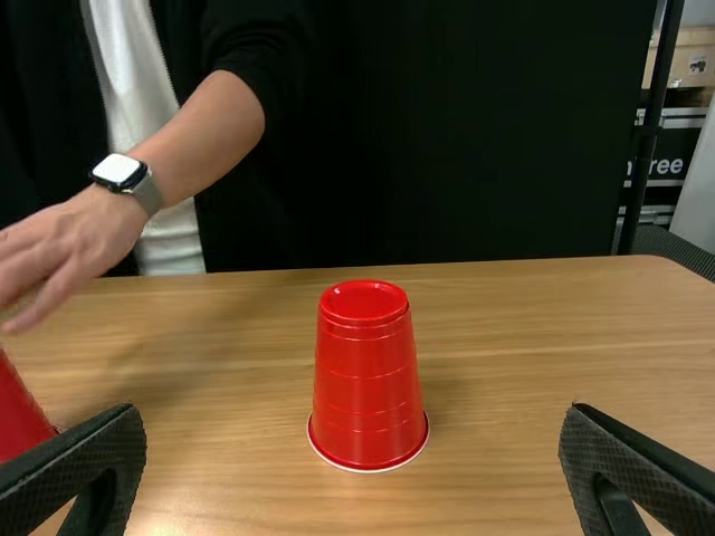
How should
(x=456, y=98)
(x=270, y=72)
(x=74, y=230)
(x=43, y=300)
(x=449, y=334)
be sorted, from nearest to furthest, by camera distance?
(x=43, y=300) → (x=74, y=230) → (x=449, y=334) → (x=270, y=72) → (x=456, y=98)

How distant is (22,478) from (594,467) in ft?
0.315

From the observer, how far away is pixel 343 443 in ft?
1.011

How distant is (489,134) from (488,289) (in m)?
0.410

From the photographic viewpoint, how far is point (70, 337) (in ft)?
1.614

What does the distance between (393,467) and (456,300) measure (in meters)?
0.266

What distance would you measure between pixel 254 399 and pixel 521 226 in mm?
726

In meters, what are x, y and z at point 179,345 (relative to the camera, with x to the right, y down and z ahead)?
(-0.185, 0.082, 0.469)

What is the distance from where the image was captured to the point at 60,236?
1.084ft

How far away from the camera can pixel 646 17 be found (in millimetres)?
797

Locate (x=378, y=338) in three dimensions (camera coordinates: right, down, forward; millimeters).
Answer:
(18, 45, 283)

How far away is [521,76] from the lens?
800 mm

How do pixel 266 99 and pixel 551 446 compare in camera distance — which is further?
pixel 266 99

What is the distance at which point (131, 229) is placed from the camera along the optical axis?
14.59 inches

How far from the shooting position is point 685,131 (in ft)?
6.664

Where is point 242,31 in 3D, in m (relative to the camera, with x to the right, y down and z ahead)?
(-0.125, -0.279, 0.502)

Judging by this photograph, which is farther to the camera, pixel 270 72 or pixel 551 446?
pixel 270 72

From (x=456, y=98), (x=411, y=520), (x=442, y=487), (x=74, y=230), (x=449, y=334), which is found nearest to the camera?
(x=411, y=520)

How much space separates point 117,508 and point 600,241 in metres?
1.070

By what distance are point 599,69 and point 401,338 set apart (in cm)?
80.5

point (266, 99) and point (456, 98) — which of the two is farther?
point (456, 98)

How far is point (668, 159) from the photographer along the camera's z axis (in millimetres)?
2088

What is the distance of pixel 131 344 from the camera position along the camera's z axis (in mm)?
474
